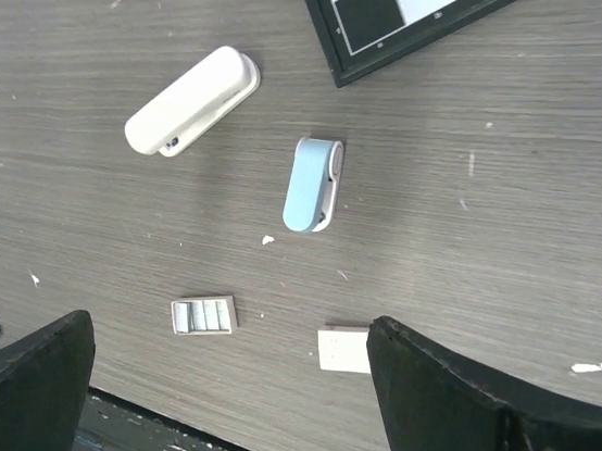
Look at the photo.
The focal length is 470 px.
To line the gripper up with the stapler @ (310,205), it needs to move 5.1 centimetres to the right.
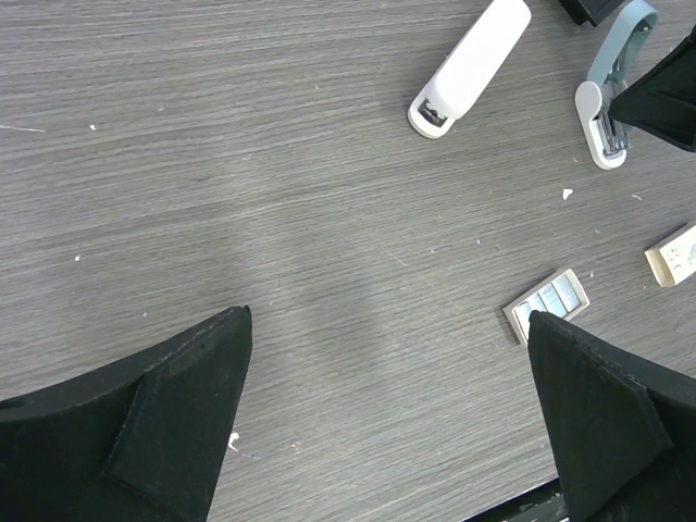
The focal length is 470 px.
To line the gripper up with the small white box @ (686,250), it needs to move 22.4 centimetres to the right.
